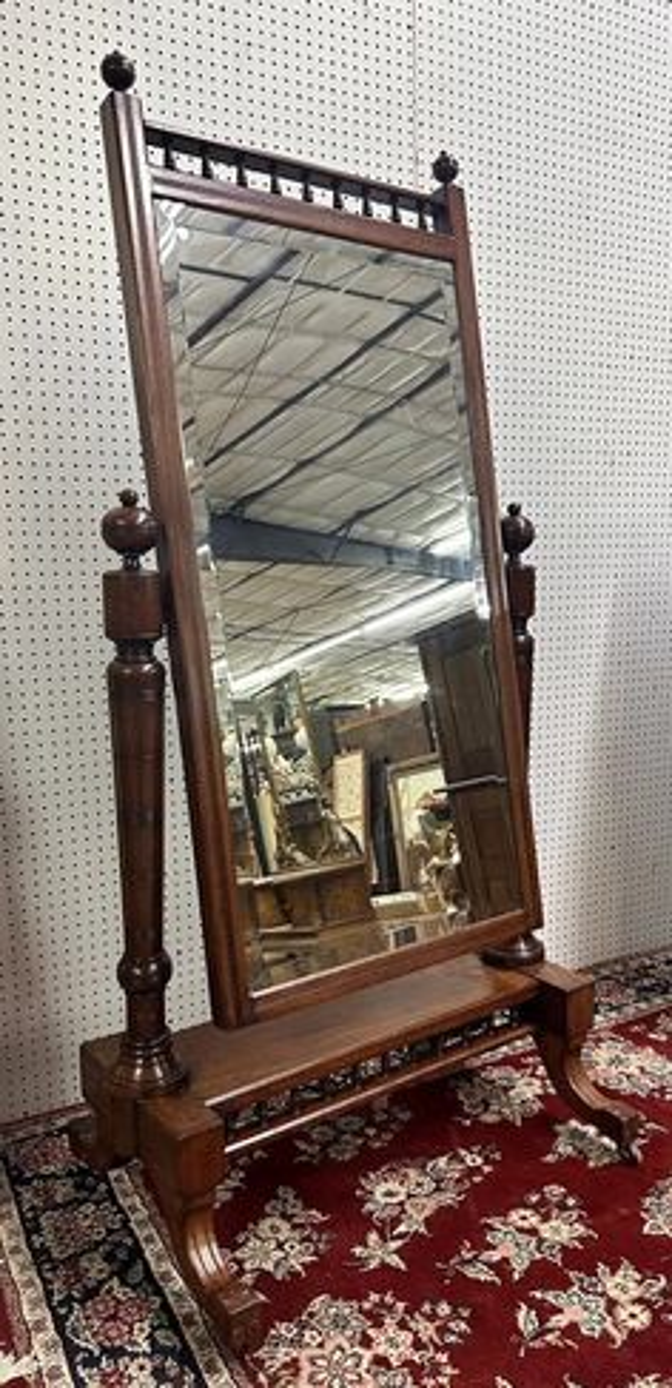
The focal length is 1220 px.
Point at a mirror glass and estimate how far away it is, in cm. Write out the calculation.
Pixel: (340, 591)
Opposite edges: (289, 232), (385, 950)
Apparent span = √((385 - 289)² + (950 - 232)²) = 724 px
Physical span ≈ 107.4 cm
Distance from the camera = focal length · physical span / apparent span = 1220 · 107.4 / 724 = 181.0 cm
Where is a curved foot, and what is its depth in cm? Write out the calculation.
Pixel: (192, 1209)
Opposite edges: (166, 1095), (237, 1352)
Apparent span = √((237 - 166)² + (1352 - 1095)²) = 267 px
Physical span ≈ 34.1 cm
Distance from the camera = focal length · physical span / apparent span = 1220 · 34.1 / 267 = 155.8 cm
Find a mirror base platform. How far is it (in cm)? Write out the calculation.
Pixel: (323, 1087)
Opposite edges: (101, 1167), (590, 990)
Apparent span = √((590 - 101)² + (1167 - 990)²) = 520 px
Physical span ≈ 75.0 cm
Distance from the camera = focal length · physical span / apparent span = 1220 · 75.0 / 520 = 176.0 cm
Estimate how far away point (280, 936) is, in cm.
169.6
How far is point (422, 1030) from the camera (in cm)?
178.5
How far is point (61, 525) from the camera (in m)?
2.024
